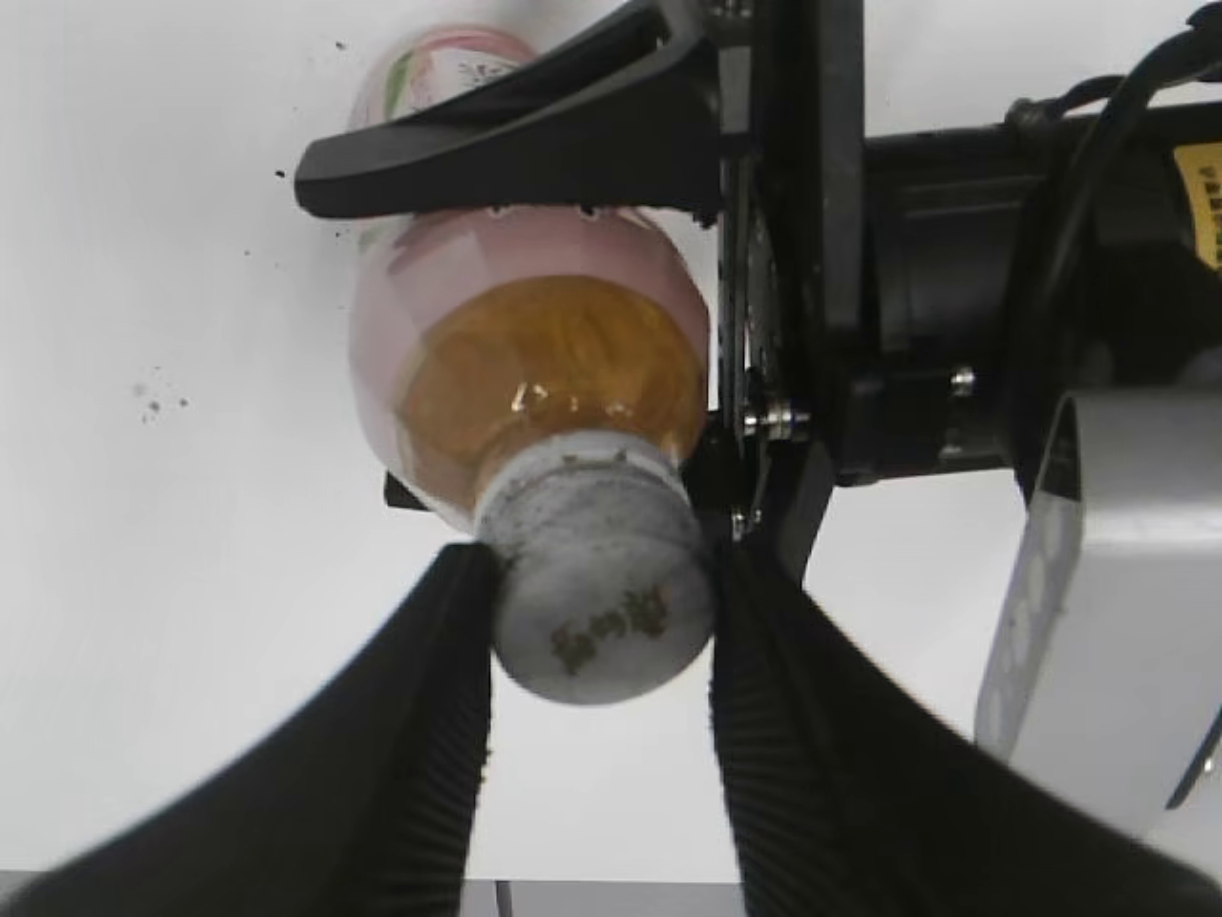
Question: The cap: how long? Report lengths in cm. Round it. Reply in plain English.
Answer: The length of the cap is about 4 cm.

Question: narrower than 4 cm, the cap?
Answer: yes

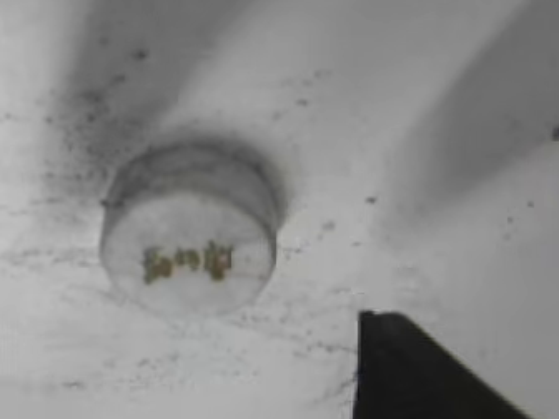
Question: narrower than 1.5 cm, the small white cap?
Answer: no

